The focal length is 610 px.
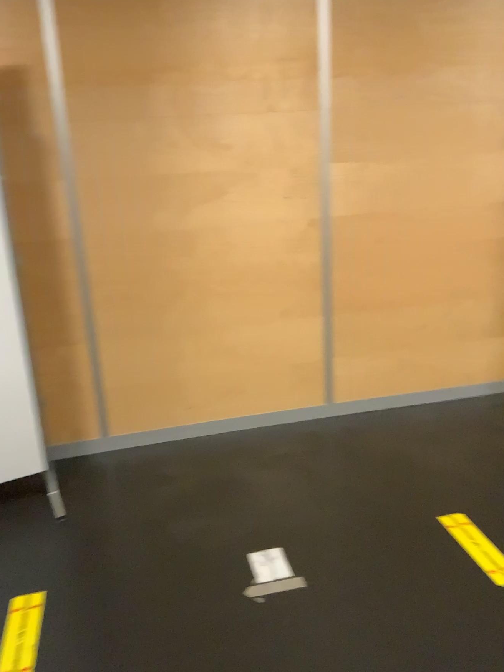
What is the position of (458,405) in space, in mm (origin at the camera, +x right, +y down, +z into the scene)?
(1120, 376, 3337)

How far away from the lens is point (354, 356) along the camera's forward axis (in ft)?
10.7

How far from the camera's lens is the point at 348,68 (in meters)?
2.80

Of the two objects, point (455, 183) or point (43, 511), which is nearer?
point (43, 511)

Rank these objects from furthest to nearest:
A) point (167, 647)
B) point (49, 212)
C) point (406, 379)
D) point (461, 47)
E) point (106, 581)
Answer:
point (406, 379)
point (461, 47)
point (49, 212)
point (106, 581)
point (167, 647)

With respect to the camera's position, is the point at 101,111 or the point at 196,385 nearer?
the point at 101,111

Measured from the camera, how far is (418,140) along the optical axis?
2.95m

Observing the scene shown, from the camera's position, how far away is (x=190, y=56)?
264 centimetres

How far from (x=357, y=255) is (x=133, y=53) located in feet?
4.60

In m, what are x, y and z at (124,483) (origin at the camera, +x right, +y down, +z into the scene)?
(-0.57, 0.66, 2.78)

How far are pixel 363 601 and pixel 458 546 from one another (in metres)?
0.46

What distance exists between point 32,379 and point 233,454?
101 cm

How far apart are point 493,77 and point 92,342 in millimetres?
2285

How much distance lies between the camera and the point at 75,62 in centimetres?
256

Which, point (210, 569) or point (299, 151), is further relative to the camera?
point (299, 151)

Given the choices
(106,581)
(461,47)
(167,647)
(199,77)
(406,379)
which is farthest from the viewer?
(406,379)

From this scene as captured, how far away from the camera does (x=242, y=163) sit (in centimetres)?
282

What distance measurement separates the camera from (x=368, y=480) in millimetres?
2701

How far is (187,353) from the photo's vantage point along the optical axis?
305 cm

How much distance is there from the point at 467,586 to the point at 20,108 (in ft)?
8.07

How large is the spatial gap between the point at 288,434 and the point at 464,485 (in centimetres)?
90

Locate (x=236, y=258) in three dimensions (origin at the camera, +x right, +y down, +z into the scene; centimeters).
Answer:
(-7, -37, 295)

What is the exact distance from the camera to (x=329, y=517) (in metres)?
2.45
